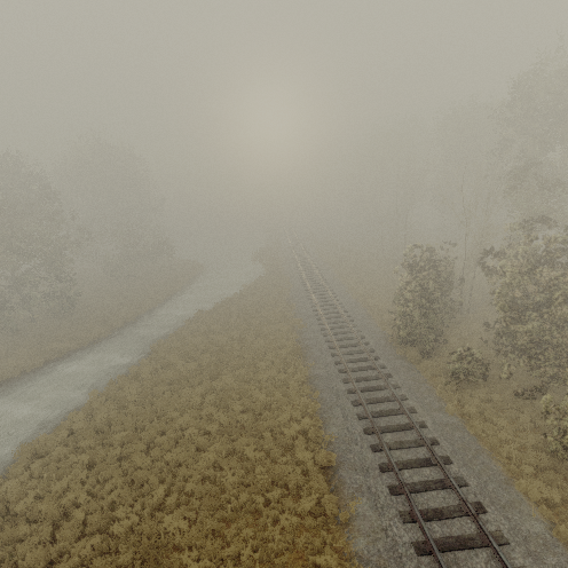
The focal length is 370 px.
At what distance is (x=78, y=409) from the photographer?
19.4 meters

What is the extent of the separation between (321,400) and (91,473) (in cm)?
1019

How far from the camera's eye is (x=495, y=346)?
19419 mm

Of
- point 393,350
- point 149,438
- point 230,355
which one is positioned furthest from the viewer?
point 230,355

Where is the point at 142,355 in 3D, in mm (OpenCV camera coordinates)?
(-9967, 5116, 25420)

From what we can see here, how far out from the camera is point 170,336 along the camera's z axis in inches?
1085

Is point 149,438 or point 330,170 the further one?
point 330,170

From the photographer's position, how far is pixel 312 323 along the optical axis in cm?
2639

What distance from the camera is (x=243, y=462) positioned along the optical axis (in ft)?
47.0

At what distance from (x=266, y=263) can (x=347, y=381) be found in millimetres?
27633

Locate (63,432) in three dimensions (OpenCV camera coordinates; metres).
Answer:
(-10.17, 6.88, 16.40)

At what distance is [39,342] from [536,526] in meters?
33.3

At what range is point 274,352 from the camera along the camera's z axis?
22.6 metres

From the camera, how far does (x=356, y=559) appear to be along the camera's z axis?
32.0 ft

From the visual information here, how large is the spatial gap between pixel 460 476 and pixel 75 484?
45.7 ft

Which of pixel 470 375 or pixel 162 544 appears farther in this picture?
pixel 470 375

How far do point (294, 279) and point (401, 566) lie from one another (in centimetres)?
3089

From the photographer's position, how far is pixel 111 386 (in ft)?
66.7

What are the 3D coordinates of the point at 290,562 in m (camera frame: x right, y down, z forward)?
(0.18, 8.11, 10.21)

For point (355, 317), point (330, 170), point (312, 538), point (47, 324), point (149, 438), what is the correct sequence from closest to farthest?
point (312, 538), point (149, 438), point (355, 317), point (47, 324), point (330, 170)

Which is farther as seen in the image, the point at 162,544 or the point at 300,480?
the point at 300,480

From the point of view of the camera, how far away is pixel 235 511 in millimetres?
12070
